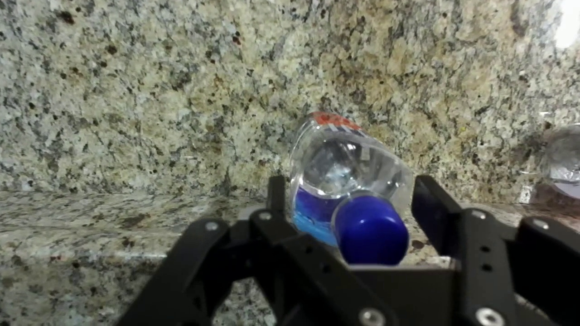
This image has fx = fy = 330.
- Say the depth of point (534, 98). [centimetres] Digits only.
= 30.4
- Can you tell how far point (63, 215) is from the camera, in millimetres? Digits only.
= 262
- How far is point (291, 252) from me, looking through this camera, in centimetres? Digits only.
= 9.4
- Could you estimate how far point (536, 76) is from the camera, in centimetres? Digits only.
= 29.9
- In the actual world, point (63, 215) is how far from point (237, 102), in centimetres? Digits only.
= 16.6
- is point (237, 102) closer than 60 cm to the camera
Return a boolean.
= True
